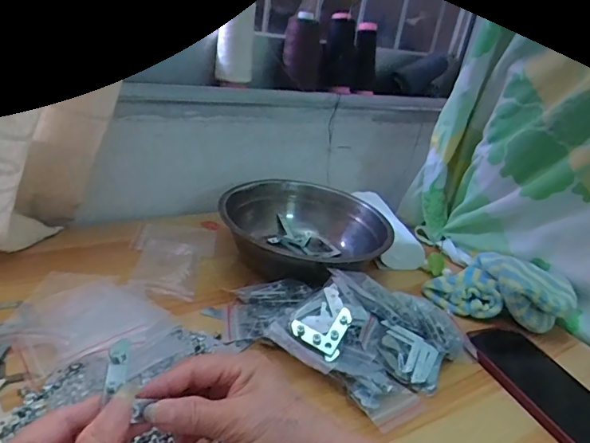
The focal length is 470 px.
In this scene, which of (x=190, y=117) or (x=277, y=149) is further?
(x=277, y=149)

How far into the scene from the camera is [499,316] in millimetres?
551

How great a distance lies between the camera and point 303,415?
28.0 centimetres

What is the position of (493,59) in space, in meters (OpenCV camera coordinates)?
(0.259, -0.211, 0.608)

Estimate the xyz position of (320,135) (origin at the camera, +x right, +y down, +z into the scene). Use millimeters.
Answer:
(42, -139, 757)

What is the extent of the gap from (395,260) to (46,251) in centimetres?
45.2

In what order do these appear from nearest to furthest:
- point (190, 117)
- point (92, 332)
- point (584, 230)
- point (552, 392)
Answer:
point (92, 332), point (552, 392), point (584, 230), point (190, 117)

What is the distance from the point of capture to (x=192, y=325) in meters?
0.458

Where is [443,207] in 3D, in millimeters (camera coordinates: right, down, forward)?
(234, -22, 735)

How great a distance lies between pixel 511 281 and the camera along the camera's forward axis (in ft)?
1.742

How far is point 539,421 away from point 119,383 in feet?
1.196

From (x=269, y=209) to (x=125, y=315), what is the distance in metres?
0.276

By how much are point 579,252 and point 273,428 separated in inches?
18.83

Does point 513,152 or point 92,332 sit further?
point 513,152

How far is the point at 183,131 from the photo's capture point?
63.2 centimetres

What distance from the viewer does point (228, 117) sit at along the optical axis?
2.168ft

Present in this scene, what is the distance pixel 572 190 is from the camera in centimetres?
56.1

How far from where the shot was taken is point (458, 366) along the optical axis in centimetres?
47.6

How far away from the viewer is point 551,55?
0.597 metres

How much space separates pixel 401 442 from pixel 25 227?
1.474 ft

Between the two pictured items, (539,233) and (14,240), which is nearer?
(14,240)

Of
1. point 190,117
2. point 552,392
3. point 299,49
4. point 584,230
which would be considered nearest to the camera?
point 552,392

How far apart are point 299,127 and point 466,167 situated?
26.0cm
